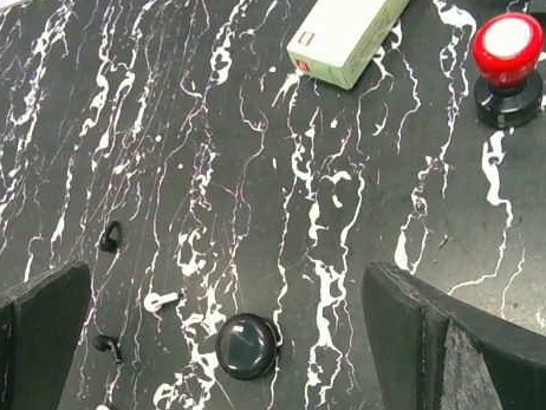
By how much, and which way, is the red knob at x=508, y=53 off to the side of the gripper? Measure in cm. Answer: Right by 15.3 centimeters
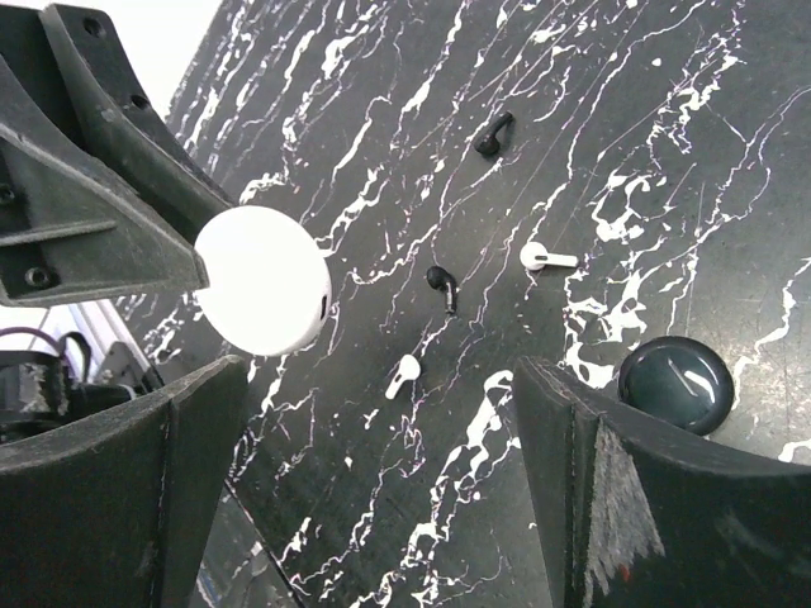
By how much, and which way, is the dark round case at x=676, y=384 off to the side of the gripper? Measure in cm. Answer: Right by 13.3 centimeters
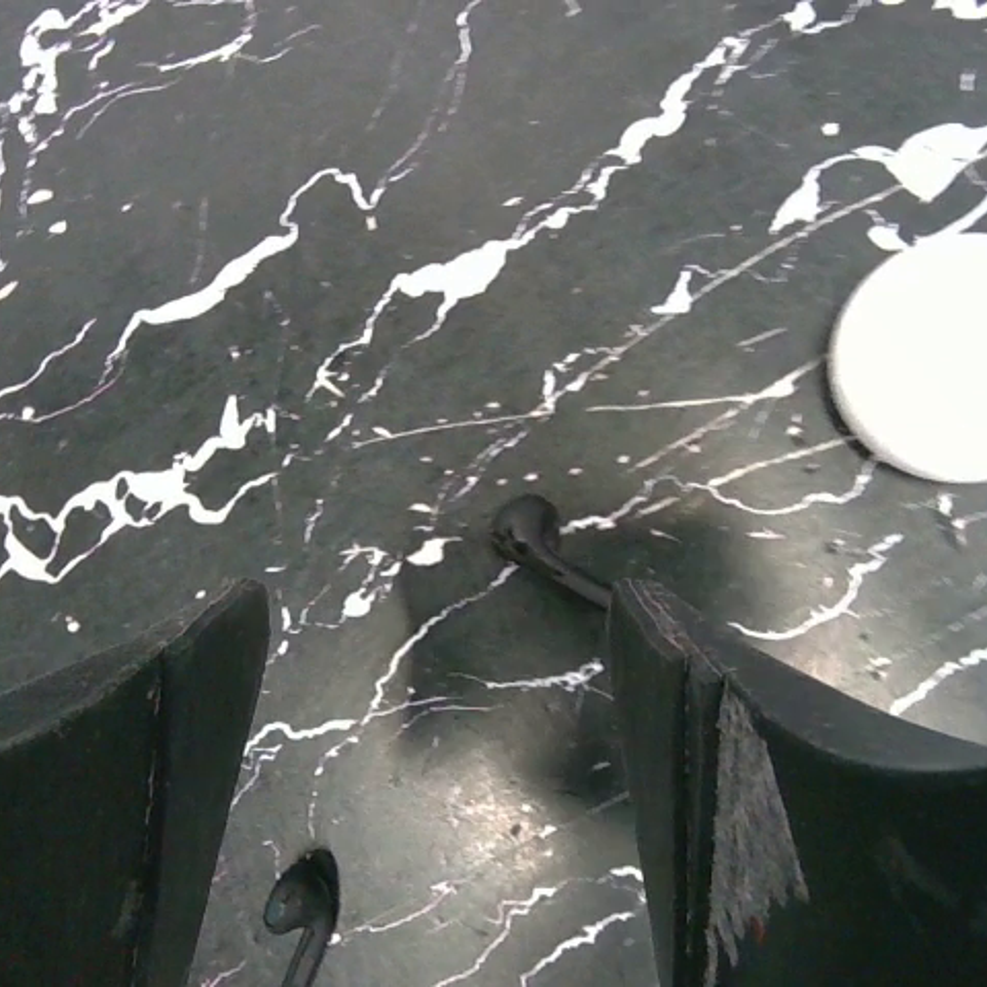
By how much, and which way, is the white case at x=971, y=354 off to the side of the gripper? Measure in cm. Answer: Right by 10.7 centimeters
